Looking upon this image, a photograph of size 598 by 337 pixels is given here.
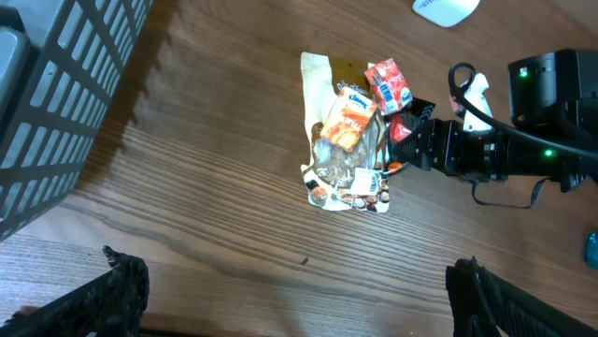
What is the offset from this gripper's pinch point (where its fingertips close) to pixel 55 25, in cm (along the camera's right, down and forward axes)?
(-12.4, -10.7, 5.8)

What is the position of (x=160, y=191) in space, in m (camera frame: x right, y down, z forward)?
(-0.175, 0.028, 0.379)

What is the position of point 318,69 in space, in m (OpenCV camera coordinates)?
(0.026, -0.142, 0.435)

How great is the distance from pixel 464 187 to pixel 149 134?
51.9cm

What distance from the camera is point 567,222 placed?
642mm

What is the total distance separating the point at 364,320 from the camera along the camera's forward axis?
1.568ft

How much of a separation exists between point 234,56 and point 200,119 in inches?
3.82

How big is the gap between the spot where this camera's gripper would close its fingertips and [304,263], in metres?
0.363

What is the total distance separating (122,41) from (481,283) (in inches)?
12.94

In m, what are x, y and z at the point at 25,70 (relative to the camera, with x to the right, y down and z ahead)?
(-0.134, -0.048, 0.146)

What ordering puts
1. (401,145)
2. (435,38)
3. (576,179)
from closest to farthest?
(576,179) → (401,145) → (435,38)

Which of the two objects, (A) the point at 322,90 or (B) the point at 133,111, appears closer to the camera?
(B) the point at 133,111

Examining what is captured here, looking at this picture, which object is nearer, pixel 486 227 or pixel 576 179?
pixel 576 179

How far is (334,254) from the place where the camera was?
460mm

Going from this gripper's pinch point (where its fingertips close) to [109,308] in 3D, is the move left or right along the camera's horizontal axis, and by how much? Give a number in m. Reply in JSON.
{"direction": "left", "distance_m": 0.048}

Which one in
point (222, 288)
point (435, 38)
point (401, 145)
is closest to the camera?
point (222, 288)

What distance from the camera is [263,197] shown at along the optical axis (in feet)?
1.386

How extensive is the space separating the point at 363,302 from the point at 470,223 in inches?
9.87

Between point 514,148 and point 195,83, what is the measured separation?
38.3 centimetres

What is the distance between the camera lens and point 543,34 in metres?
0.608

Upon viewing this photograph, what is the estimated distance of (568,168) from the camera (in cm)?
27.1

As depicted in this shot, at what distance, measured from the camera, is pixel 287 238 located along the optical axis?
1.426 feet

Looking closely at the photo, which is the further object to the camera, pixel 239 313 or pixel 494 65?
pixel 494 65

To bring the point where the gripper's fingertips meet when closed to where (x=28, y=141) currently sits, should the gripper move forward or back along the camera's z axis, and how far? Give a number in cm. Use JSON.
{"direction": "forward", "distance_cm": 8.5}

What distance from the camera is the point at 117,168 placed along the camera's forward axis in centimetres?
36.3

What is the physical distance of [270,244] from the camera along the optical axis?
1.398 feet

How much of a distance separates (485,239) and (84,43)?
2.121 ft
